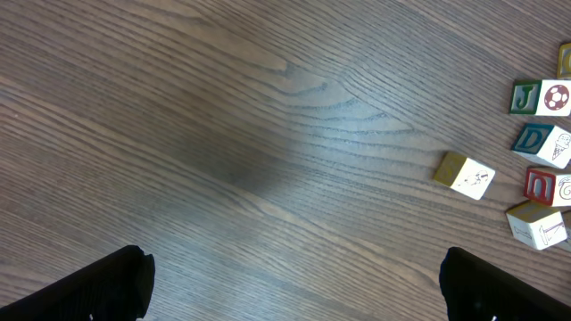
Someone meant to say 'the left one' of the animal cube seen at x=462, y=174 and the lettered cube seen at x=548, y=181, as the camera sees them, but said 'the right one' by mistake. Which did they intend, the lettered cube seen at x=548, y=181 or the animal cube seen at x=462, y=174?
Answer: The animal cube.
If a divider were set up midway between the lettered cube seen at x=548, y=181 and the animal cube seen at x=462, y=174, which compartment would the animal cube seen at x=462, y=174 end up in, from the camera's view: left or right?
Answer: Left.
